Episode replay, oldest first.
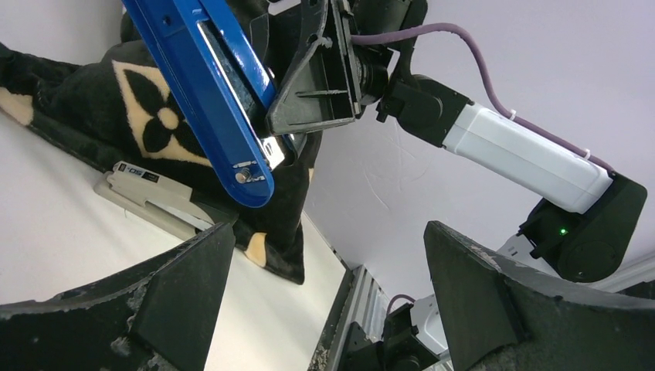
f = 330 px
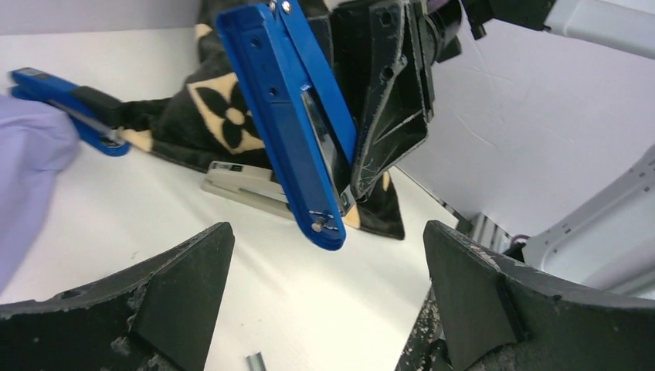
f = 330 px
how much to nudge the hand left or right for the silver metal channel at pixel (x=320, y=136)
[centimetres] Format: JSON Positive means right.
{"right_cm": -0.5}
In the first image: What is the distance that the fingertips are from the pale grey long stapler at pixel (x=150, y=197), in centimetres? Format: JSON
{"result_cm": 30.4}
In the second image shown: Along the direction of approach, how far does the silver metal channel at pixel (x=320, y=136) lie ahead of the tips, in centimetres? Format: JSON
{"result_cm": 6.5}
